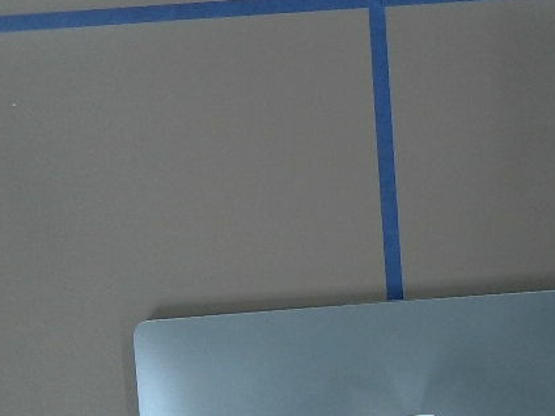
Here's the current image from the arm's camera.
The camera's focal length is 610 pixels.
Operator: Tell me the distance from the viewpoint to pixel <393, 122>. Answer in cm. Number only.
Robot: 37
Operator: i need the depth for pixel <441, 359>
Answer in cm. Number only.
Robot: 35
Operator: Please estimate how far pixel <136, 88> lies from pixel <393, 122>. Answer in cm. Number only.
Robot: 16
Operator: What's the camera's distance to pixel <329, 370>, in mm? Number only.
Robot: 359
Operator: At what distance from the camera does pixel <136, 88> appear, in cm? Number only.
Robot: 38
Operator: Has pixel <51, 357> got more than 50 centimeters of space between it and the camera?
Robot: no
